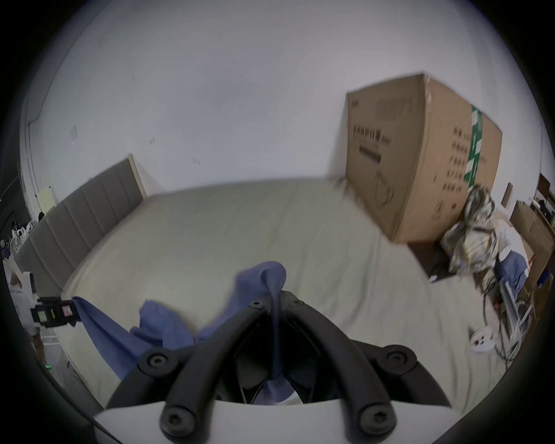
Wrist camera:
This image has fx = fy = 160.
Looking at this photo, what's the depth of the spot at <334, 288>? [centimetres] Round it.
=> Looks like 35 cm.
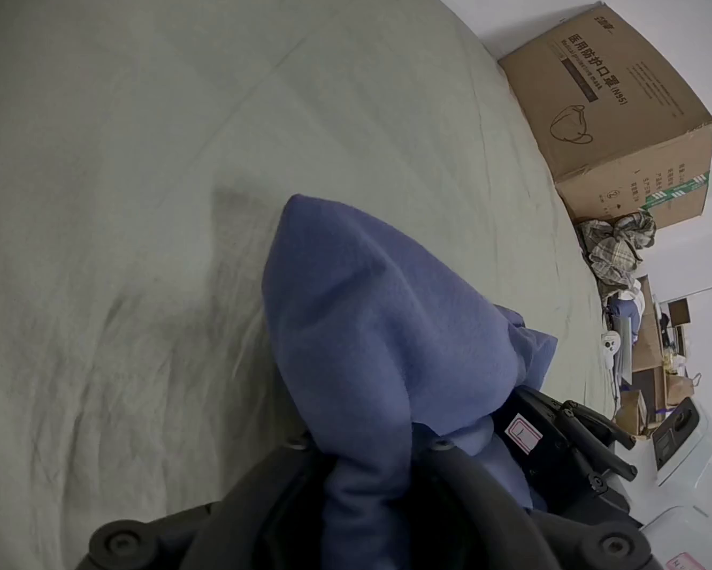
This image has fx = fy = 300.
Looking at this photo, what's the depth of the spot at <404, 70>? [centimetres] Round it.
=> Looks like 25 cm.
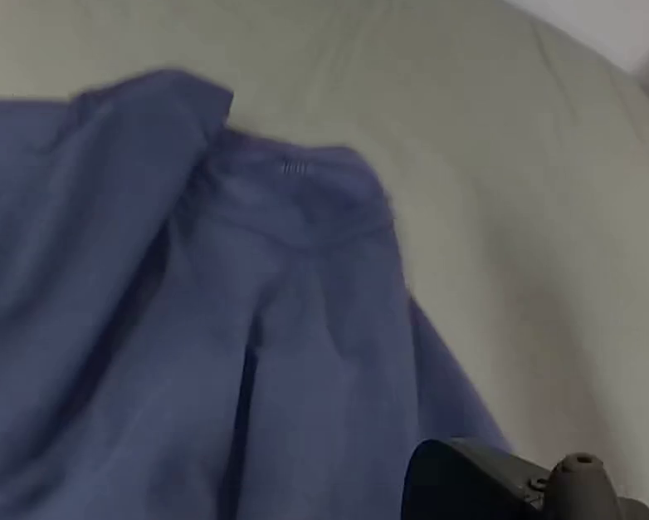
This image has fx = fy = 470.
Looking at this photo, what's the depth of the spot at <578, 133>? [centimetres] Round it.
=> Looks like 57 cm.
